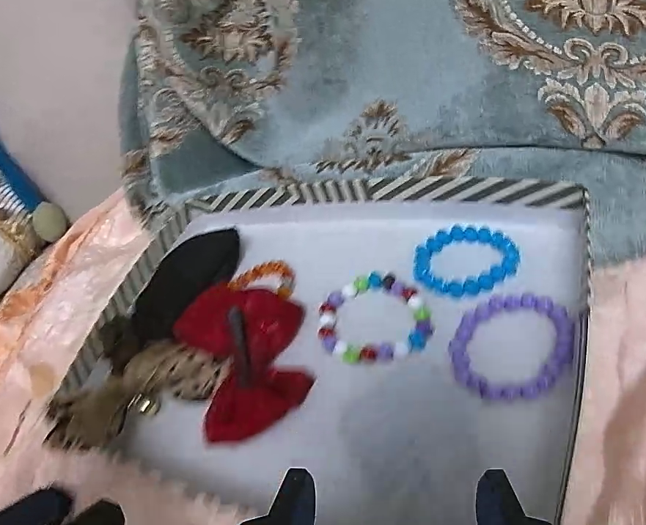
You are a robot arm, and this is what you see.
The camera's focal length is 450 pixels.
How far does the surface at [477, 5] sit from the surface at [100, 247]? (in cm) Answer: About 46.2 centimeters.
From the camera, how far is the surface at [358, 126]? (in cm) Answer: About 36.7 centimeters.
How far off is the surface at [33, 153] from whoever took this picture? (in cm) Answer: About 66.8 centimeters.
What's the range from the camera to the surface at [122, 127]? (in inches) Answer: About 17.8 inches.
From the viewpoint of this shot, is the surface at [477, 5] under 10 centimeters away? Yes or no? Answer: No.
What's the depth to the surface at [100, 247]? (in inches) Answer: About 19.8 inches.
